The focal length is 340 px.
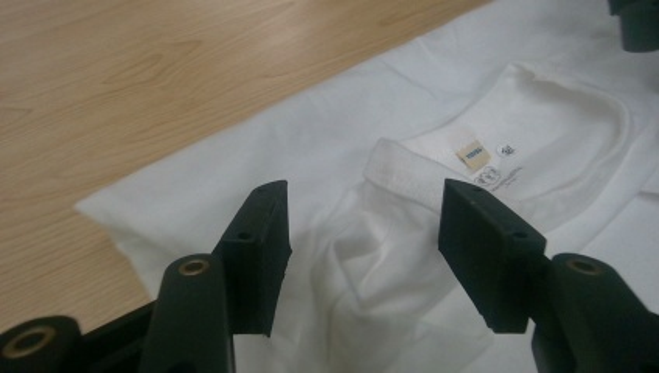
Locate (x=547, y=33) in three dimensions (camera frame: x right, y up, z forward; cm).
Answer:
(13.3, 9.4, 20.5)

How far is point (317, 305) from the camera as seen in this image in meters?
0.123

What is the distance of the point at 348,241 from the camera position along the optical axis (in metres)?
0.124

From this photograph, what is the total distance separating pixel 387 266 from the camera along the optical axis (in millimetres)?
118

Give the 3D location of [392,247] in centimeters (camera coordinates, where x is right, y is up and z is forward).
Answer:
(2.3, -2.2, 12.3)

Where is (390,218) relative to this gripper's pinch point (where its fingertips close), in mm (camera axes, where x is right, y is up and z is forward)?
(14, -5, 18)

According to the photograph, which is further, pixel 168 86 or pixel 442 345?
pixel 168 86

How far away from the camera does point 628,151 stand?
174 millimetres

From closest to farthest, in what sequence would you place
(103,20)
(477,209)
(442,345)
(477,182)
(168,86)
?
(477,209)
(442,345)
(477,182)
(168,86)
(103,20)

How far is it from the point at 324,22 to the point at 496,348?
0.210 m

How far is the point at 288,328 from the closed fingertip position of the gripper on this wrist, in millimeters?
51

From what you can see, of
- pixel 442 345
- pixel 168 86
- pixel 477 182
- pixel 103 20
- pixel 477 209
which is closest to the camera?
pixel 477 209

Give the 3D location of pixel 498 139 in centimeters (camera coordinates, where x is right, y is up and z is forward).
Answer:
(8.8, 2.5, 17.6)

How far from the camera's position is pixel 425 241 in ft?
0.413

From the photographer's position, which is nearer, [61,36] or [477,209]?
[477,209]

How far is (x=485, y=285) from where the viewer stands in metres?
0.076

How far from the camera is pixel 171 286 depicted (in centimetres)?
6.1

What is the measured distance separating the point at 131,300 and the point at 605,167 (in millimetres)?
228

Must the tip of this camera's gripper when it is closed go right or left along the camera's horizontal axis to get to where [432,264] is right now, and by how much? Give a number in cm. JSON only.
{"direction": "right", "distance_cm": 2.8}

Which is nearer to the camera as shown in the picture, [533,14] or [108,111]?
[108,111]

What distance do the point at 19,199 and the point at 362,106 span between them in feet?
0.553

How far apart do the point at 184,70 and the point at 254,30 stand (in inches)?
2.11

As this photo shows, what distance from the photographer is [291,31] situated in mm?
220

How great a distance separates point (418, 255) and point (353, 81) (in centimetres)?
10.2

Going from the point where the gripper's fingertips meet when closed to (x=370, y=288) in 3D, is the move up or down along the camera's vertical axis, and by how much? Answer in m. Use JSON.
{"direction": "down", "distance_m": 0.026}

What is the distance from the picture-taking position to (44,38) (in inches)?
8.16

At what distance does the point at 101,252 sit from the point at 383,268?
4.73 inches
